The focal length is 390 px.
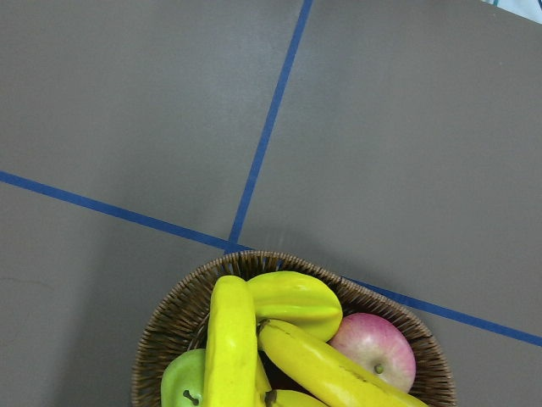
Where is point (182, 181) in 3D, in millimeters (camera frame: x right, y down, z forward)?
(-96, -22, 422)

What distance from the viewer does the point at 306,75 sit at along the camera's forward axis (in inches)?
18.05

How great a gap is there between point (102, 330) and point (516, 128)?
0.531 meters

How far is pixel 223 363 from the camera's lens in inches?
11.38

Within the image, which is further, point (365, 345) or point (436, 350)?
point (436, 350)

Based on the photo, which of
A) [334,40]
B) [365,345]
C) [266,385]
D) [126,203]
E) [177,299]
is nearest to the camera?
[266,385]

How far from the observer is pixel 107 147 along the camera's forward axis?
16.40 inches

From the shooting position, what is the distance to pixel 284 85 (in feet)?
1.488

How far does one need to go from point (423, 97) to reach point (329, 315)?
29.1 cm

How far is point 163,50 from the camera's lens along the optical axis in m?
0.441

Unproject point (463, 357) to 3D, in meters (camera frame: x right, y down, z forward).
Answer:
(0.214, 0.172, 0.433)

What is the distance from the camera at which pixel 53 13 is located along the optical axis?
1.411 ft

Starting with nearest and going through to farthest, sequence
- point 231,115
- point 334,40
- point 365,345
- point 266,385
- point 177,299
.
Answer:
point 266,385, point 365,345, point 177,299, point 231,115, point 334,40

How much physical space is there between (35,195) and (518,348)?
55.4 cm

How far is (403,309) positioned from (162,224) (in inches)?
10.28

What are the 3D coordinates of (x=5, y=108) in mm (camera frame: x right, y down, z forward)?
(-279, -98, 409)

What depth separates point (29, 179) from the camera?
0.402 metres

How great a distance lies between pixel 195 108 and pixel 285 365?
281mm

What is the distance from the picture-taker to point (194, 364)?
0.340 meters

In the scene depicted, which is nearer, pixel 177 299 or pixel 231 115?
pixel 177 299

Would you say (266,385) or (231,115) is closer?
(266,385)

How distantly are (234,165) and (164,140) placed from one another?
0.080 metres

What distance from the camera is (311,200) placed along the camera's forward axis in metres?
0.437
